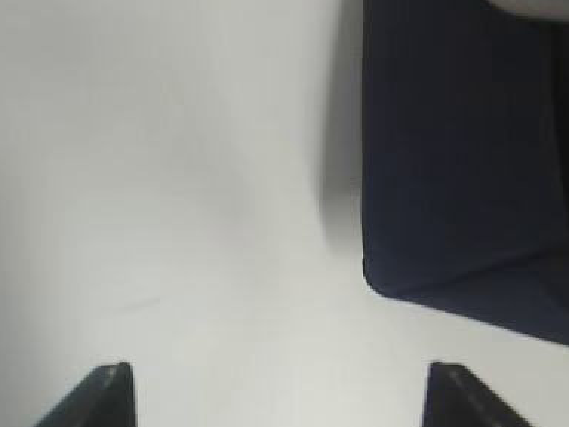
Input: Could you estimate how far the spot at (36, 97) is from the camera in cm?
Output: Roughly 37 cm from the viewpoint.
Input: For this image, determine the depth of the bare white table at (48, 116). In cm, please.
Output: 37 cm.
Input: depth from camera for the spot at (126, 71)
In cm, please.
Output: It's 38 cm away.
